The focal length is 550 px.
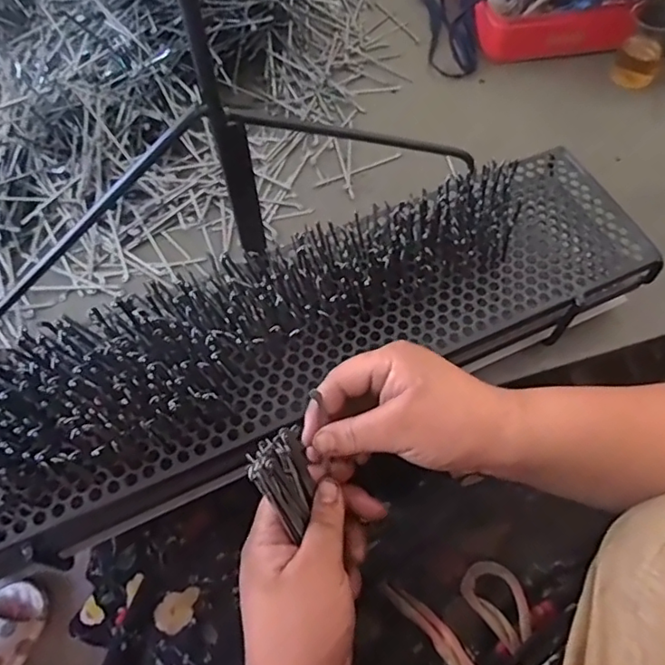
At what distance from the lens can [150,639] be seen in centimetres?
45.1

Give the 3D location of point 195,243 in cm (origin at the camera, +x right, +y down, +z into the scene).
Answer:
(-13.8, -9.2, 55.9)

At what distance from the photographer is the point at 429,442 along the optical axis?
1.053 ft

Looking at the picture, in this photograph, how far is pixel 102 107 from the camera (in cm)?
57.5

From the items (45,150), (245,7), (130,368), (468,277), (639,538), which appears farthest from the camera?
(245,7)

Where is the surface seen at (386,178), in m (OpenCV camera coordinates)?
(0.059, -0.166, 0.581)

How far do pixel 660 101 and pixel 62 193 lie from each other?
2.291ft

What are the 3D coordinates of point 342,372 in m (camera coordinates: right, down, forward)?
(0.006, 0.024, 0.342)

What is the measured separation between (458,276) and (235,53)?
1.327 feet

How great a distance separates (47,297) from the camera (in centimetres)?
53.8

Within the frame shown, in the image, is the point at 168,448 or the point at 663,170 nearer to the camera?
the point at 168,448

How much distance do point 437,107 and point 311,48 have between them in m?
0.183

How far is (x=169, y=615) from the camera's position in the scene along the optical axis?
449 millimetres

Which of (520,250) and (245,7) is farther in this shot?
(245,7)

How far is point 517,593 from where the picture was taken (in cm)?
32.8

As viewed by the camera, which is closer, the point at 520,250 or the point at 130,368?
the point at 130,368

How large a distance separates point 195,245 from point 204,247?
0.39 inches

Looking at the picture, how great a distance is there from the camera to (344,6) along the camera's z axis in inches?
28.50

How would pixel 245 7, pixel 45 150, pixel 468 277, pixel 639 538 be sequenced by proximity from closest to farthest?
1. pixel 639 538
2. pixel 468 277
3. pixel 45 150
4. pixel 245 7

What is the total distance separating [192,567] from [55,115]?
463mm

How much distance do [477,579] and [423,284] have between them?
213mm

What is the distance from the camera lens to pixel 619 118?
2.106 ft

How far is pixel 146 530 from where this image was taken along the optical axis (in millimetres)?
470
